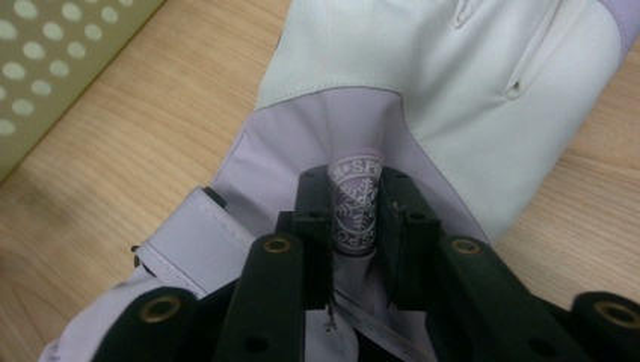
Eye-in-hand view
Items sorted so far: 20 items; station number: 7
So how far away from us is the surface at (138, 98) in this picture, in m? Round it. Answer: Approximately 0.21m.
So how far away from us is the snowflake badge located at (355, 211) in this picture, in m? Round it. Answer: I'd estimate 0.09m.
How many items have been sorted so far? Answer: 20 items
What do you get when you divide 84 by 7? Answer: Dividing 84 by 7 gives 12.
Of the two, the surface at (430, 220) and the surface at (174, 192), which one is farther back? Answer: The surface at (174, 192), it's more distant.
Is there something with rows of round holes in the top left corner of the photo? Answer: Yes, a yellowish-green item with round holes is there.
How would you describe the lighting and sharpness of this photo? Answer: Dim and slightly soft
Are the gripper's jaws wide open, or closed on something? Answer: Closed on the fabric
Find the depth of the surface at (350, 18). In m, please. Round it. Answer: It's about 0.09m away.
